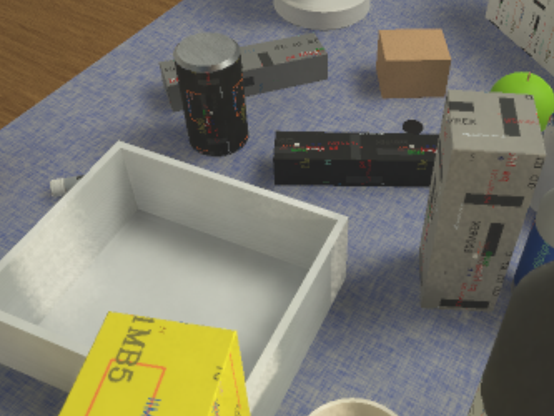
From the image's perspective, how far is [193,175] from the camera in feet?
2.034

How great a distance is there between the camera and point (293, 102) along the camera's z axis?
0.815 metres

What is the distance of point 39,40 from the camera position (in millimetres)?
2337

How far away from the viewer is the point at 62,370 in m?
0.541

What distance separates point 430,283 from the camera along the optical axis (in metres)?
0.580

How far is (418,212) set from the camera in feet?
2.257

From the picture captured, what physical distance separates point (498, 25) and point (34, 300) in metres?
0.682

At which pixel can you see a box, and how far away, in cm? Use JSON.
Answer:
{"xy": [355, 158], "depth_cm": 68.9}

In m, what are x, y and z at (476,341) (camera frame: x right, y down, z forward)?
(0.177, 0.119, 0.582)

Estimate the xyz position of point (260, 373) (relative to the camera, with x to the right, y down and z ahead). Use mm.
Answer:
(-11, 116, 479)

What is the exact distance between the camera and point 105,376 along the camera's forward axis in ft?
1.155

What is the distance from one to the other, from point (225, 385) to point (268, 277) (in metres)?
0.282

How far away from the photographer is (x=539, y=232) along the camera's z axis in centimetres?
53.4
